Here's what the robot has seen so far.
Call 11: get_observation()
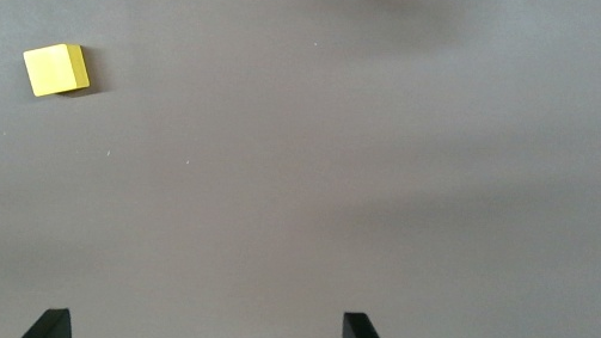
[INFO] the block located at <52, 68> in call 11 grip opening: 62 mm
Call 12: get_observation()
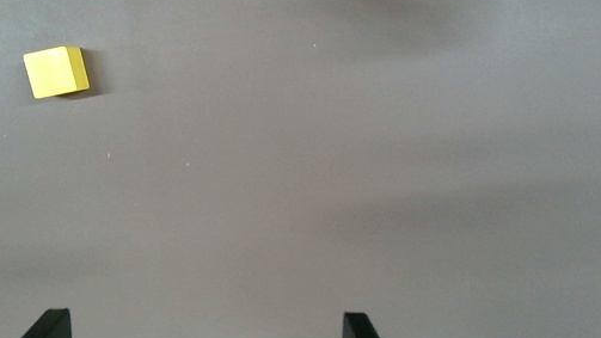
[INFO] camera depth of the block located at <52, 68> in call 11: 504 mm
